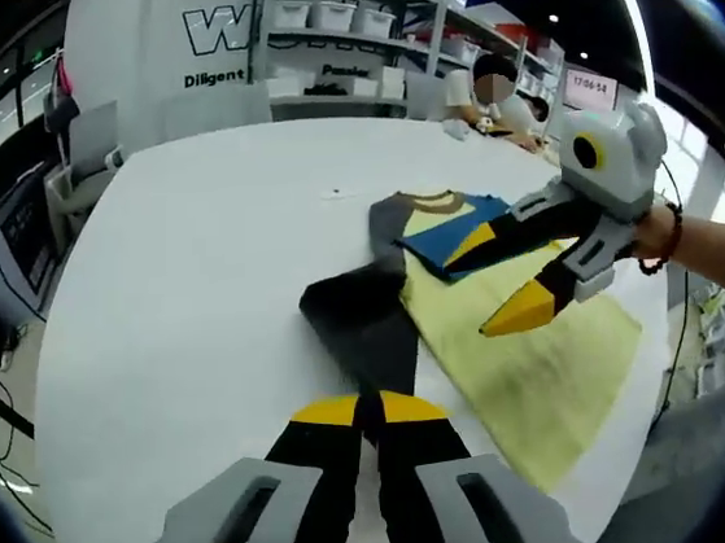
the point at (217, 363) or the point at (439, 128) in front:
The point at (217, 363).
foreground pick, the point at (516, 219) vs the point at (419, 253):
The point at (516, 219).
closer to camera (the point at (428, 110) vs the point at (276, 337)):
The point at (276, 337).
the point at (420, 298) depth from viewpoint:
11.0 in.
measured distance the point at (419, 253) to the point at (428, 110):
67.4 in.
